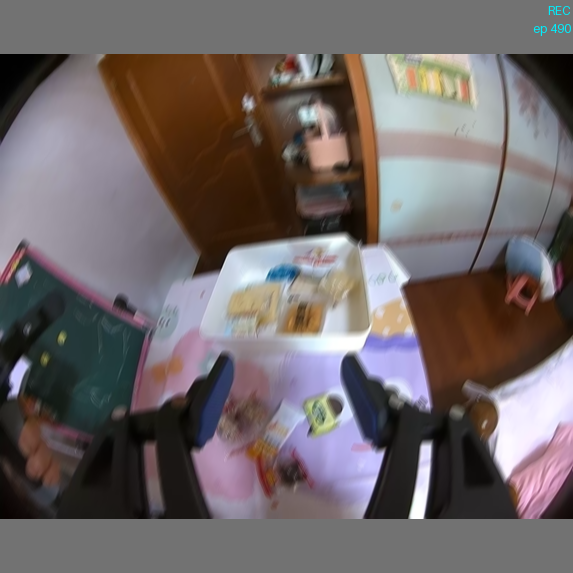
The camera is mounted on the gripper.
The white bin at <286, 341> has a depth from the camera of 36.7 cm.
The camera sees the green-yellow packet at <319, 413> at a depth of 32.5 cm.
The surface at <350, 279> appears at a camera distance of 43.5 cm.
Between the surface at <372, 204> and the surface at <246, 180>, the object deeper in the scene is the surface at <246, 180>.
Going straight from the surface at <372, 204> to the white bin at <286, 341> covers 71.2 cm.
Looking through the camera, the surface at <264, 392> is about 38.7 cm away.
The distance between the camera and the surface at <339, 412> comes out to 33.3 cm.
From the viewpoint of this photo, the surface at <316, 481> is 26.7 cm away.
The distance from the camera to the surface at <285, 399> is 37.1 cm.
